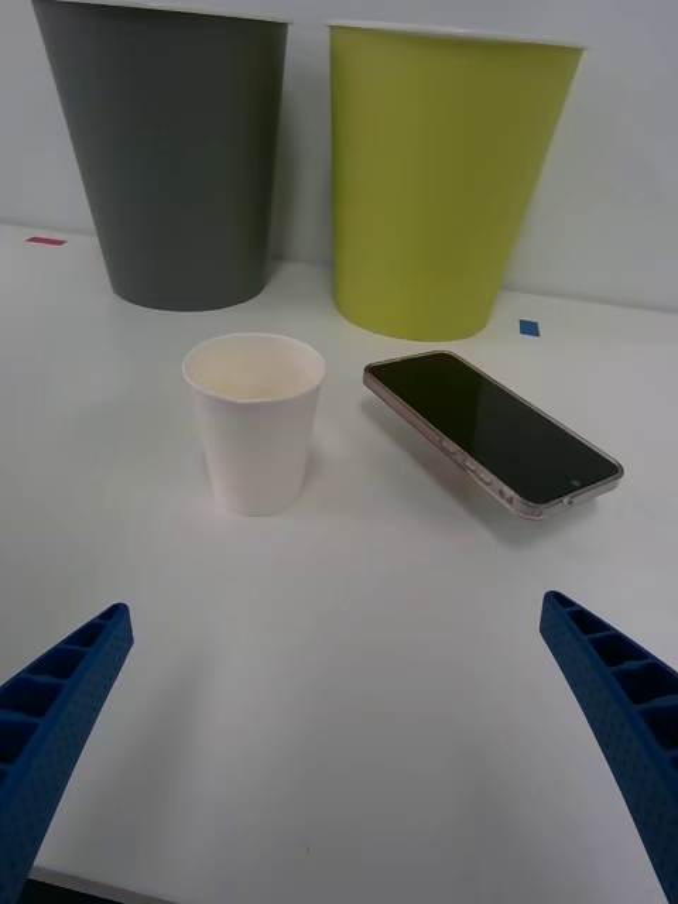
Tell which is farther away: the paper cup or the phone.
Out of the paper cup and the phone, the one further from the camera is the phone.
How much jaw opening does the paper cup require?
The paper cup is roughly 58 mm across.
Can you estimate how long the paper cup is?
The longest side of the paper cup is approximately 101 mm.
